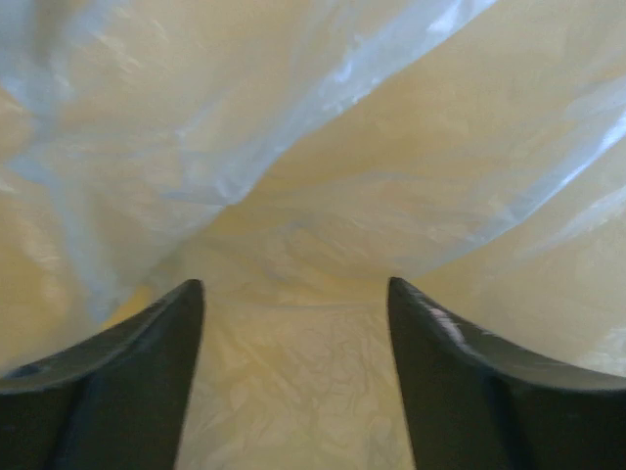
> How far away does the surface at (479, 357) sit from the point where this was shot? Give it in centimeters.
approximately 8.0 centimeters
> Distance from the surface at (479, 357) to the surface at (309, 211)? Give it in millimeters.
approximately 91 millimeters
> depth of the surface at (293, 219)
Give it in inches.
approximately 6.3 inches
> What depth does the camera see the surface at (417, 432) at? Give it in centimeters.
approximately 11.1 centimeters
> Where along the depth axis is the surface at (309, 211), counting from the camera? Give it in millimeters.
approximately 159 millimeters
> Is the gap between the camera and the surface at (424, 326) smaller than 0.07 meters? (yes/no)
no
